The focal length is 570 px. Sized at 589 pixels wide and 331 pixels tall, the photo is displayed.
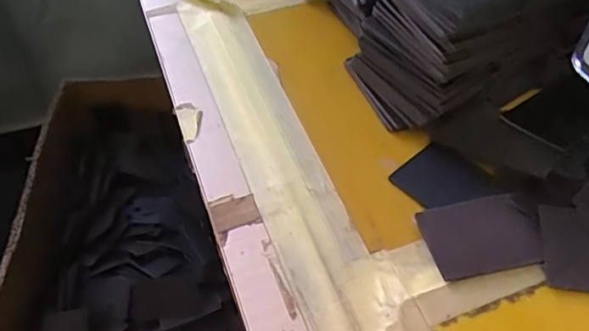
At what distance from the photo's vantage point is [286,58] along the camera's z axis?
37.9 centimetres

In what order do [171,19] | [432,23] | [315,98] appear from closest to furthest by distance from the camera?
[432,23] < [171,19] < [315,98]

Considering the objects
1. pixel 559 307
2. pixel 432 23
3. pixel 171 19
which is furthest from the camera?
pixel 171 19

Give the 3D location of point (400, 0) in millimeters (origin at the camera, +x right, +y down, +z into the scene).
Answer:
(48, -75, 258)

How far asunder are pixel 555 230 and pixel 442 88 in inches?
3.04

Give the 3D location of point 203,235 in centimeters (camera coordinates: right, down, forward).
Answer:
(-8.8, 6.7, 55.5)

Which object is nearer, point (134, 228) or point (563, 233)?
point (563, 233)

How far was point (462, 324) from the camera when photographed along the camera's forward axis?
21.2 cm

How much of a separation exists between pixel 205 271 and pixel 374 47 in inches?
12.30

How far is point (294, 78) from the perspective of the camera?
0.39 meters

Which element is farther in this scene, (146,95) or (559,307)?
(146,95)

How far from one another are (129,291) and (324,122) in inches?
9.31

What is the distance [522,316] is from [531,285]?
0.01 metres

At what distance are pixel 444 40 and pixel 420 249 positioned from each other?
0.09 metres

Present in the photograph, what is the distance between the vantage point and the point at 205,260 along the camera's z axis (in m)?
0.53

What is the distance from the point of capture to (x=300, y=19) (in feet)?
1.17

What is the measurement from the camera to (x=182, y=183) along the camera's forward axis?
1.966 ft

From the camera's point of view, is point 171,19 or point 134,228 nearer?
point 171,19

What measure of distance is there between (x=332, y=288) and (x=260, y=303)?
0.095ft

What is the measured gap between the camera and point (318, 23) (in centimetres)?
36.3

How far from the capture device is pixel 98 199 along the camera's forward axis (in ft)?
1.81

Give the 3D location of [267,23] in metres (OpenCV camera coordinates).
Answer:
(-0.016, -0.088, 0.352)

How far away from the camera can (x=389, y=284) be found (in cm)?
22.6
